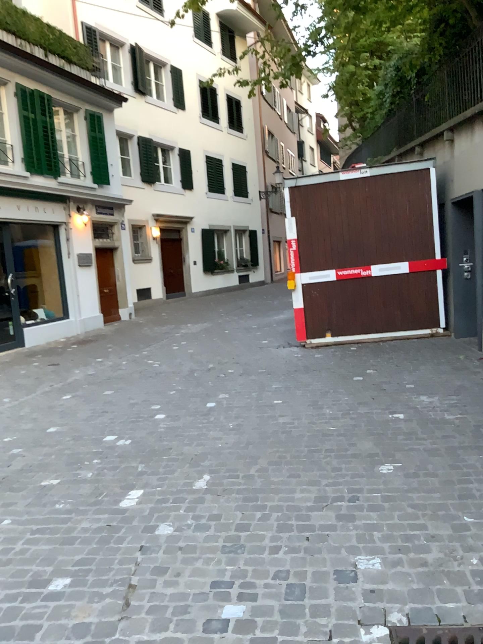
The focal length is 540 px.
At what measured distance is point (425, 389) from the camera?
4.90 meters

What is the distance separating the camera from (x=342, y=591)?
216 centimetres

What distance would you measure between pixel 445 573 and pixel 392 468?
1.07 m

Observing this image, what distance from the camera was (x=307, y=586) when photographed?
221 cm

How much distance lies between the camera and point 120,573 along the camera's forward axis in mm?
2412

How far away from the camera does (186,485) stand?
131 inches

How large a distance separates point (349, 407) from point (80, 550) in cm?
271

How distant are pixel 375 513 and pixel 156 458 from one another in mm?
1732

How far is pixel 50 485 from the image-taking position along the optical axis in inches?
140

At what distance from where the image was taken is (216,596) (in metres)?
2.19

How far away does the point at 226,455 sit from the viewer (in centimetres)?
381

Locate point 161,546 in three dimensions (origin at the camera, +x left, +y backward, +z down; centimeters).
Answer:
(39, -262, 113)

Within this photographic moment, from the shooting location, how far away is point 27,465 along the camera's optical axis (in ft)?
13.1

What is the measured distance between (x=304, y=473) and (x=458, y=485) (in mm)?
892

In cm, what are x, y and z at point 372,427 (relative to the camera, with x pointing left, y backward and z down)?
(-101, -409, 86)

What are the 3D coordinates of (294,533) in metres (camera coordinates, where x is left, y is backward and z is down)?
(-0.26, -2.62, 1.07)
